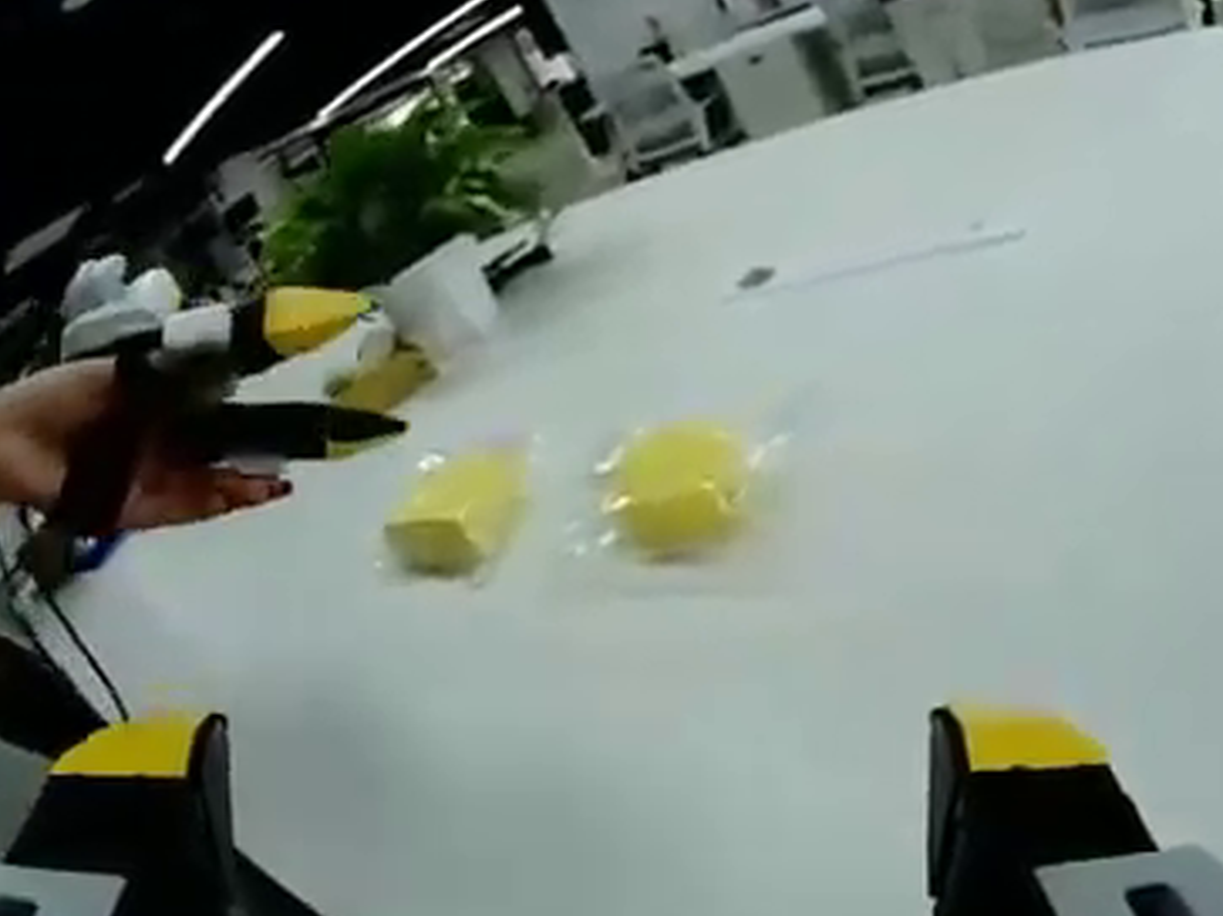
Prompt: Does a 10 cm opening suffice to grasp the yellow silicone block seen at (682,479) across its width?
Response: yes

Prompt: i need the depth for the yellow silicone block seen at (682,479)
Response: approx. 37.9 cm

